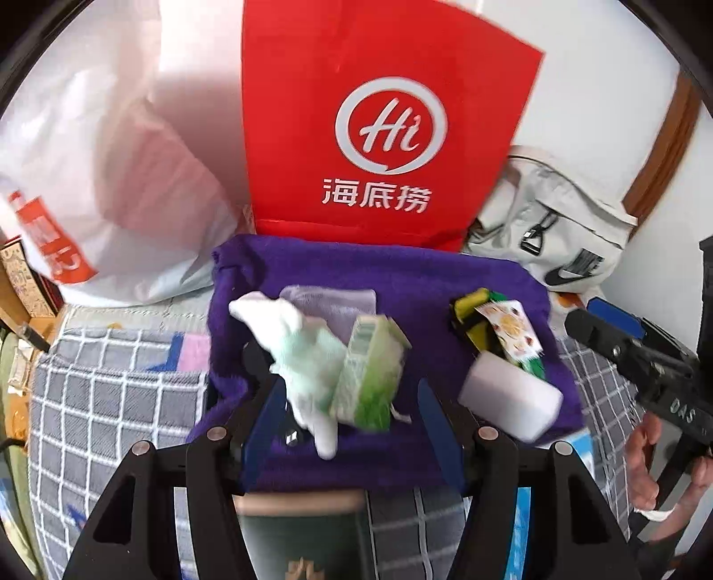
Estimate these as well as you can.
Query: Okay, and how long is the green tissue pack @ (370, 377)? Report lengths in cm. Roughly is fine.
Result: 8 cm
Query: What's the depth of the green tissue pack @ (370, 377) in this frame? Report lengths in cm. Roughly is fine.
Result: 17 cm
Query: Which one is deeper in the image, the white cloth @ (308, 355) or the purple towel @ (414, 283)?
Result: the purple towel
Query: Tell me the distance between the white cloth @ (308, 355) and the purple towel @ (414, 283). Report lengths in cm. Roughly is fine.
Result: 15 cm
